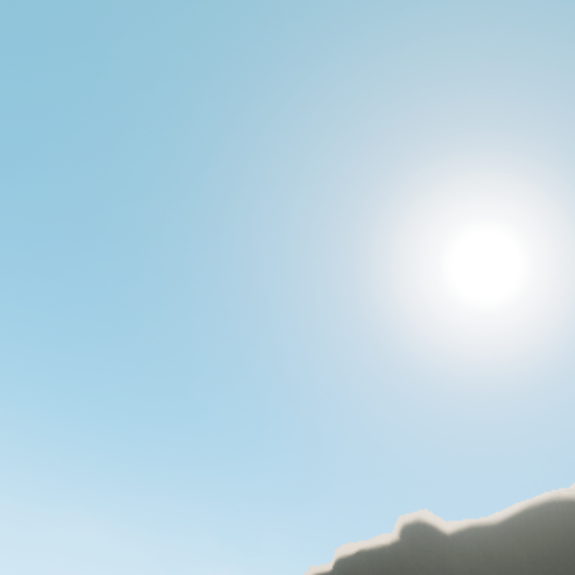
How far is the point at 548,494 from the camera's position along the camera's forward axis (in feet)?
85.2

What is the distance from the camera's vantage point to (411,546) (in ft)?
95.3

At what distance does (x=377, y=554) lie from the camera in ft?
99.5

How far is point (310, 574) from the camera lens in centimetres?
3365

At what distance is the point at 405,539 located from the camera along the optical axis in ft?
96.4

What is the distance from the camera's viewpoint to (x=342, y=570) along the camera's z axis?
104 feet

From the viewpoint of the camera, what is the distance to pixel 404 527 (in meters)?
29.5

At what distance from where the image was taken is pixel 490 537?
26.9m

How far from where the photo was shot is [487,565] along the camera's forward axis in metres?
26.6
